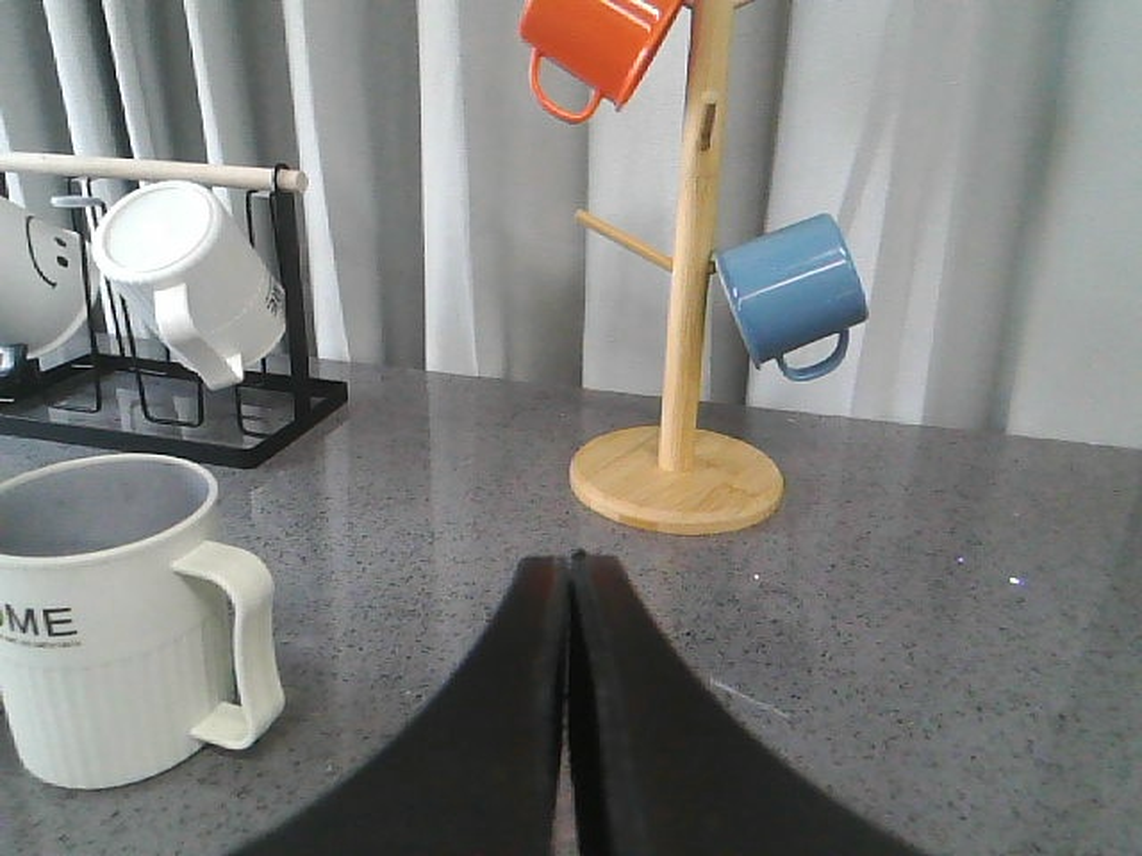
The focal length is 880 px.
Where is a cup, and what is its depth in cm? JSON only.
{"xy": [113, 616], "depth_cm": 29.3}
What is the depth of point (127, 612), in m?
0.295
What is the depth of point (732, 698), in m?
0.373
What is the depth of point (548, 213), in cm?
71.2
